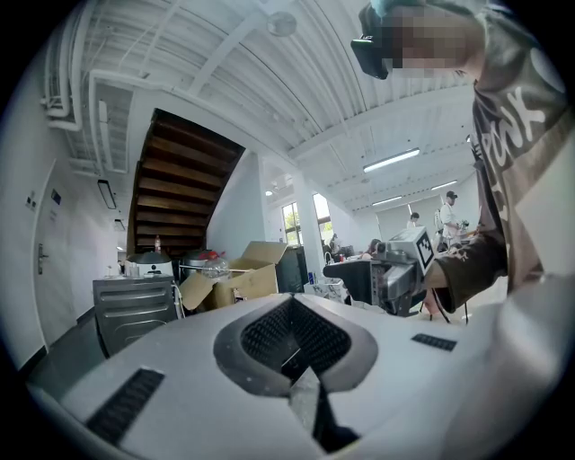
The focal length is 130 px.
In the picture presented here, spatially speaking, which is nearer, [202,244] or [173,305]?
[173,305]

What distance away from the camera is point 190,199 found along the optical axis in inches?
75.10

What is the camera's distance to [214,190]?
2.065m

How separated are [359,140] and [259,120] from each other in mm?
1743

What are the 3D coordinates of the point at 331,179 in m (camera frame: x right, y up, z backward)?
(1.101, 1.319, -3.352)

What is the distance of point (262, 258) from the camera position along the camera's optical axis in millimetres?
1398

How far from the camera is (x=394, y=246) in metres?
0.217

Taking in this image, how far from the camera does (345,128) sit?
1.524 metres

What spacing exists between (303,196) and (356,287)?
220.4 cm

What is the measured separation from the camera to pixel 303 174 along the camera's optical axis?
2403 millimetres

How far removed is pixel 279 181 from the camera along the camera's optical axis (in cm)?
368.9

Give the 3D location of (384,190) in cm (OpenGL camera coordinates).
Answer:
(371.4, 149.5, -451.6)

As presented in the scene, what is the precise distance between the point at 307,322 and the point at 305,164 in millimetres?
2852

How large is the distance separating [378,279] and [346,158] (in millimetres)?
2970

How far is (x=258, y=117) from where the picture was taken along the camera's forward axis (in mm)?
1435

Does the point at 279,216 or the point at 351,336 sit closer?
the point at 351,336

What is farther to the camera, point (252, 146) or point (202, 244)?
point (202, 244)

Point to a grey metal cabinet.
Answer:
(135, 309)
